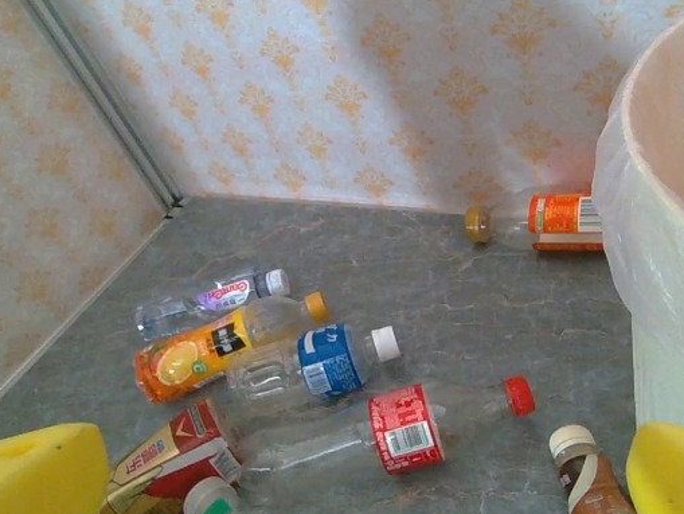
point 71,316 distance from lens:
76 cm
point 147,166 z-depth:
90 cm
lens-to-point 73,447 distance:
9 cm
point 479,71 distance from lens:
52 cm
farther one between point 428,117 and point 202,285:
point 202,285
